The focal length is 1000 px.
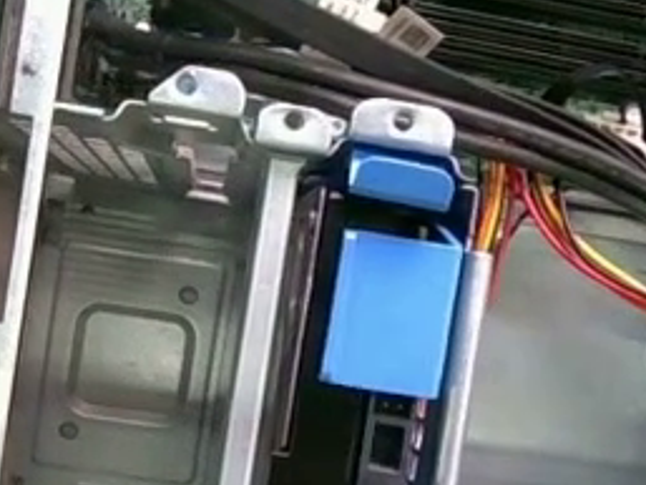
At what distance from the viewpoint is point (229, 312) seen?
1.037 feet

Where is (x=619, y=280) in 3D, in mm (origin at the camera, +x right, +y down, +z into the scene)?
(73, 10, 246)

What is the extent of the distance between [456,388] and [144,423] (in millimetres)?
161

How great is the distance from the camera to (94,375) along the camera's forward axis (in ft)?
1.023

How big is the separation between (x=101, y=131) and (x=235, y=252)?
128mm

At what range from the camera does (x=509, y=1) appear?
1.020 feet

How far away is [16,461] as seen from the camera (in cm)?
30.7

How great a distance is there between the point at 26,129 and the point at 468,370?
0.283 ft

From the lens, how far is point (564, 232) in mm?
251

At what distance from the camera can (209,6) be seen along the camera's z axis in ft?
0.836

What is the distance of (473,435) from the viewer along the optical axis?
0.328 metres

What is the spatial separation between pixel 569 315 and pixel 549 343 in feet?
0.038

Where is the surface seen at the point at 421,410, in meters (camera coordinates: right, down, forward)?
(0.017, 0.029, 0.172)

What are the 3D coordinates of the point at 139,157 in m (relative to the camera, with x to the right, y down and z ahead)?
(-0.042, -0.019, 0.228)

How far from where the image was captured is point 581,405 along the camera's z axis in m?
0.334

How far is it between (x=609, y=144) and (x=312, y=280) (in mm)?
122

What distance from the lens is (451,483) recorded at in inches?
6.93

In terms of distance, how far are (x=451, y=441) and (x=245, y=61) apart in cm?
11.1

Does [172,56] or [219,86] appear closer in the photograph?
[219,86]
